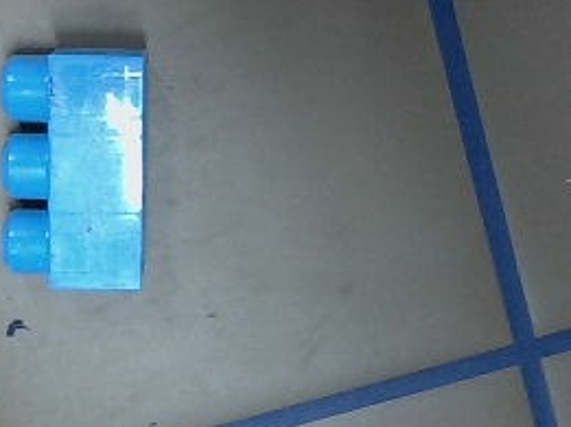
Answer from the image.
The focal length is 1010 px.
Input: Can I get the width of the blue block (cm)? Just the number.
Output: 5.4
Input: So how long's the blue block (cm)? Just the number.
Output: 9.1
